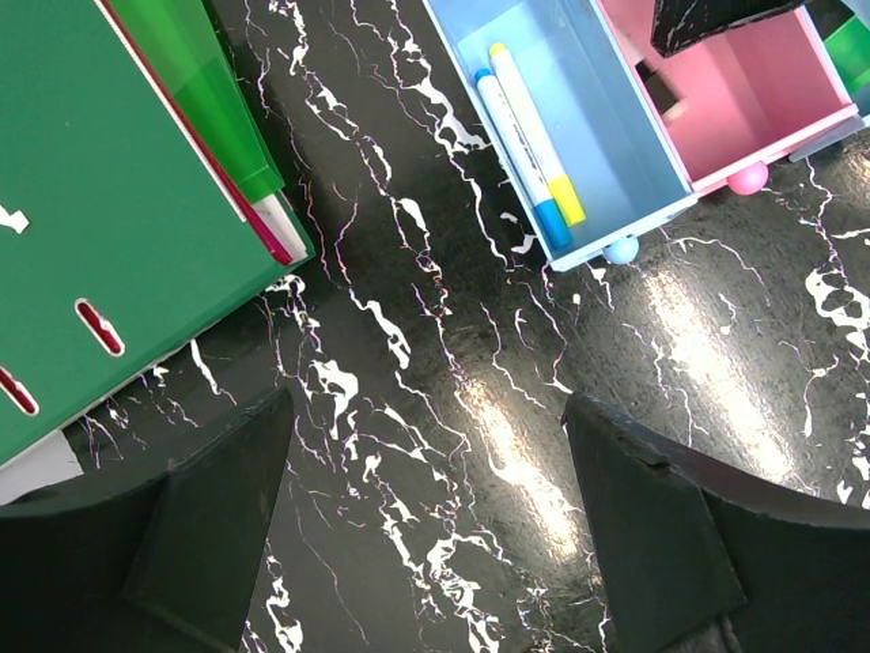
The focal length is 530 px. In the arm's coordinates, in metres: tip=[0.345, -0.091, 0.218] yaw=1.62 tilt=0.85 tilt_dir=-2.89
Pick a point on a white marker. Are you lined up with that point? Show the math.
White marker: pixel (506, 68)
Where the gripper would land, going straight down: (501, 348)
Error right in the image ≈ 0.002 m
Error up in the image ≈ 0.175 m
Image right, in the arm's axes = (cos(yaw), sin(yaw)) = (cos(1.62), sin(1.62)) = (-0.049, 0.999)
Image up, in the arm's axes = (-sin(yaw), cos(yaw)) = (-0.999, -0.049)
Move = error right * image right + error up * image up = 0.002 * (-0.049, 0.999) + 0.175 * (-0.999, -0.049) = (-0.175, -0.007) m
Target = tip + move = (0.345, -0.091) + (-0.175, -0.007) = (0.170, -0.098) m
Length of the move = sqrt((-0.175)^2 + (-0.007)^2) = 0.175 m
Lined up (within 0.02 m)? 0.175 >= 0.02, so no
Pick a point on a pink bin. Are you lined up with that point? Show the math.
Pink bin: pixel (759, 87)
Where the gripper would land, going straight down: (501, 348)
Error right in the image ≈ 0.145 m
Error up in the image ≈ 0.154 m
Image right, in the arm's axes = (cos(yaw), sin(yaw)) = (cos(1.62), sin(1.62)) = (-0.049, 0.999)
Image up, in the arm's axes = (-sin(yaw), cos(yaw)) = (-0.999, -0.049)
Move = error right * image right + error up * image up = 0.145 * (-0.049, 0.999) + 0.154 * (-0.999, -0.049) = (-0.161, 0.137) m
Target = tip + move = (0.345, -0.091) + (-0.161, 0.137) = (0.184, 0.046) m
Length of the move = sqrt((-0.161)^2 + 0.137^2) = 0.211 m
Lined up (within 0.02 m)? 0.211 >= 0.02, so no
